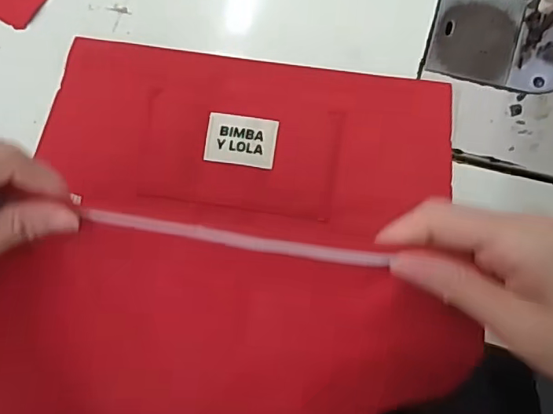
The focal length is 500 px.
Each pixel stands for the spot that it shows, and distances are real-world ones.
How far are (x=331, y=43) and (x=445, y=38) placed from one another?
7.7 centimetres

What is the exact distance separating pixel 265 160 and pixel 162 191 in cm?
7.4

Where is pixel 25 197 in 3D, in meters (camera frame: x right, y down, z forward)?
(-0.112, -0.004, 0.217)

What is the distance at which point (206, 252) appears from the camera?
9.62 inches

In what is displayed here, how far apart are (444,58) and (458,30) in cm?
2.2

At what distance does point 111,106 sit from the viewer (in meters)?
0.357

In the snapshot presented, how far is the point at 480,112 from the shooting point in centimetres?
34.5

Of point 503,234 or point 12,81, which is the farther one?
point 12,81

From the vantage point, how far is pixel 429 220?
214 millimetres

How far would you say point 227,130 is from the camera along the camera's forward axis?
1.141 ft

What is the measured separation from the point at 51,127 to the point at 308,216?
196 mm

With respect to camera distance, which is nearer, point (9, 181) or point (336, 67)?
point (9, 181)

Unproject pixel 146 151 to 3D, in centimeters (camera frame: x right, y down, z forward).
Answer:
(-9.2, -3.9, 34.9)

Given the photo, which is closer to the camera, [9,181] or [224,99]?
[9,181]

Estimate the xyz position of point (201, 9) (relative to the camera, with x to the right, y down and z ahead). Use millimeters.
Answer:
(-57, -148, 377)

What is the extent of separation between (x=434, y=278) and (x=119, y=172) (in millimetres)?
224

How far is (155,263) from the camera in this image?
0.247m

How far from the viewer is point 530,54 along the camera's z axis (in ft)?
1.137

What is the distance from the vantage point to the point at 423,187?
33.4cm

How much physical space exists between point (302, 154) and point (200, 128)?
0.241ft

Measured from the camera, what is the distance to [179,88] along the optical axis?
360 millimetres
